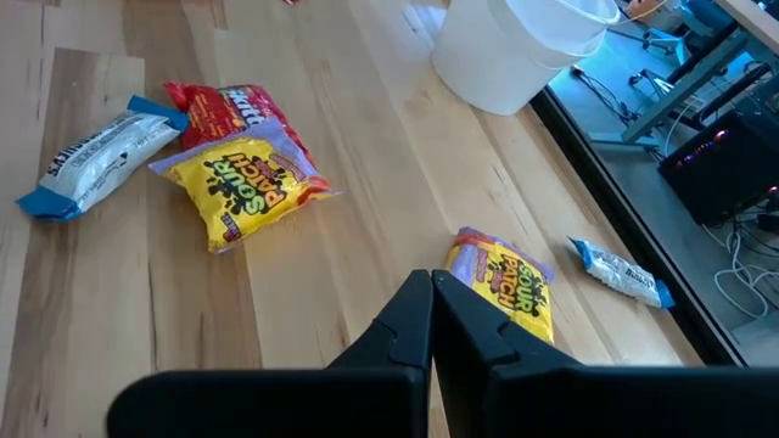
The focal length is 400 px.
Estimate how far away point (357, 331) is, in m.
0.21
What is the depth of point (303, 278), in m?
0.21
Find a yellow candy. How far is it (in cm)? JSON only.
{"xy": [502, 282], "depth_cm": 24.2}
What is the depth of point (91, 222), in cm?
18.4
